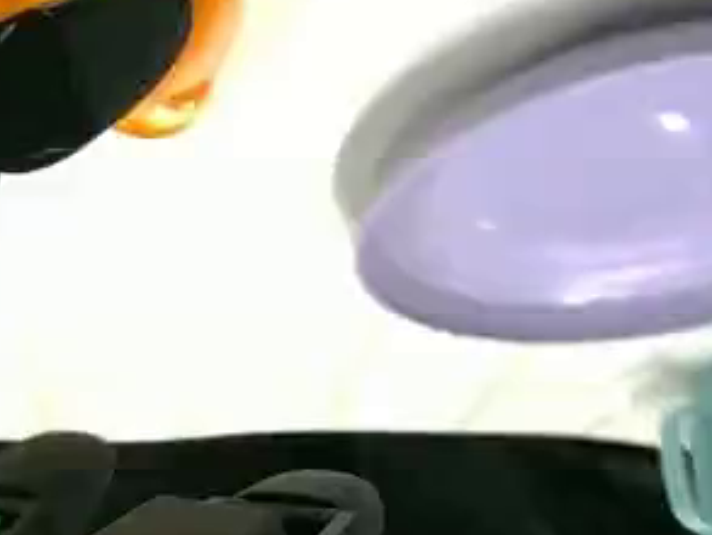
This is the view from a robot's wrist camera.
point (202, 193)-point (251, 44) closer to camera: Point (251, 44).
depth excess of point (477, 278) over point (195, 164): 78 mm.
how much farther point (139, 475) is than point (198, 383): 108 mm.
